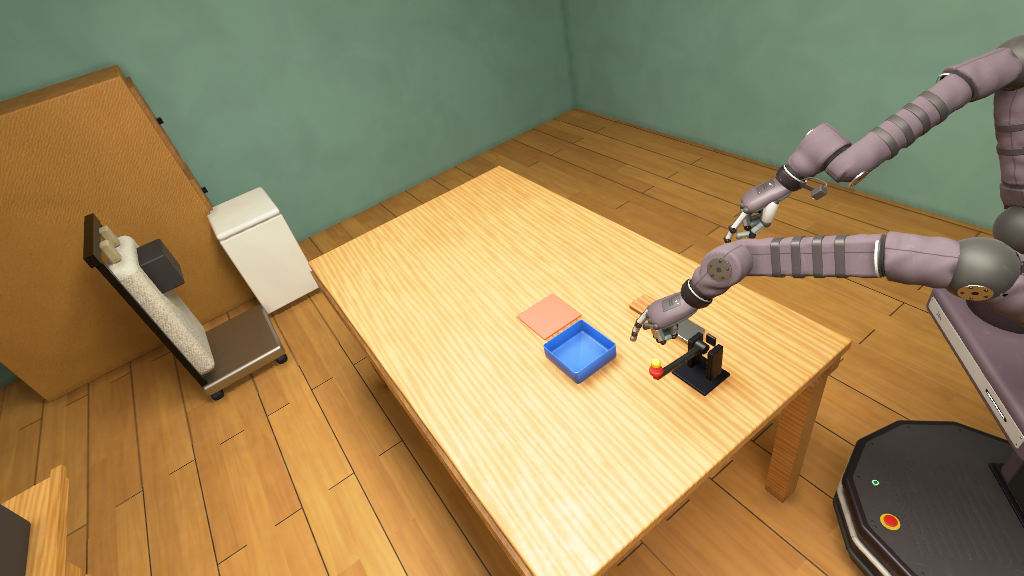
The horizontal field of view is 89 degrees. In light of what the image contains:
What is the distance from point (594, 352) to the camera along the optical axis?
149.1 cm

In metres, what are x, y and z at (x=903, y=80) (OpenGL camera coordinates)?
(1.973, 1.046, -2.625)

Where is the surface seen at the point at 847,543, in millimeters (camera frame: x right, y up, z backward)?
(1033, -787, -1605)

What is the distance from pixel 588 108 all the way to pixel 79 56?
11.889 ft

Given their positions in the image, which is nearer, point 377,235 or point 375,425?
point 377,235

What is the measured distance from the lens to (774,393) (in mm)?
1281

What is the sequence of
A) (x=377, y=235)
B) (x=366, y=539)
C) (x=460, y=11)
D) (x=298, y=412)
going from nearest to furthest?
(x=366, y=539)
(x=377, y=235)
(x=298, y=412)
(x=460, y=11)

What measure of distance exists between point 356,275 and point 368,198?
2.24 metres

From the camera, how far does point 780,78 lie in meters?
3.14

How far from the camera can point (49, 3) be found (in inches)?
104.66

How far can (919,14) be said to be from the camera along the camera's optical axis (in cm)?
244.0

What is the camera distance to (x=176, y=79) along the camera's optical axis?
3091 mm

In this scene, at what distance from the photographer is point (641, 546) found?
1809mm

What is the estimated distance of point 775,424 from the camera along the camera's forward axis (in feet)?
6.76

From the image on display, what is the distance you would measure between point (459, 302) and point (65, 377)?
9.065ft

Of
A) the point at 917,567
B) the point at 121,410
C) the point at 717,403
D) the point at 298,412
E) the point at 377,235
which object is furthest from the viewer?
the point at 121,410

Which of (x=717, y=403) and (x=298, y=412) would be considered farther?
(x=298, y=412)

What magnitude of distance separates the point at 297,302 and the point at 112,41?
1729 mm

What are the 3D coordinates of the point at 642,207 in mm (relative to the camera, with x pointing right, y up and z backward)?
(853, 526, -3404)

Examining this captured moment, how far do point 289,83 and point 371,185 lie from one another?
919 mm

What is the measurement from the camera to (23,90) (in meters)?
2.74

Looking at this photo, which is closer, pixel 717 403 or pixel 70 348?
pixel 717 403

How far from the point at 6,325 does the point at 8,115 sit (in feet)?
3.65
